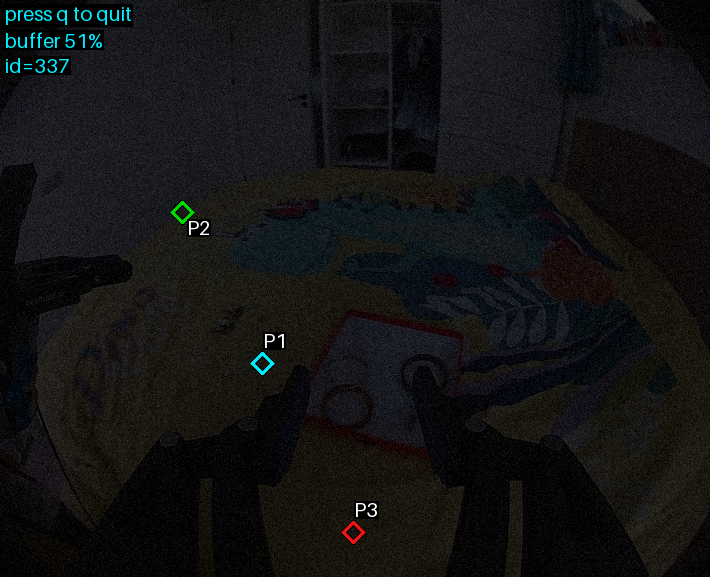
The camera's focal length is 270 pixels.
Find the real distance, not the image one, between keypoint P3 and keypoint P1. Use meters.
approx. 0.30 metres
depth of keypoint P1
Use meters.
approx. 0.44 metres
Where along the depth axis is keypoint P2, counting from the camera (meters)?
approx. 1.09 metres
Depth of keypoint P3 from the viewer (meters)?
approx. 0.24 metres
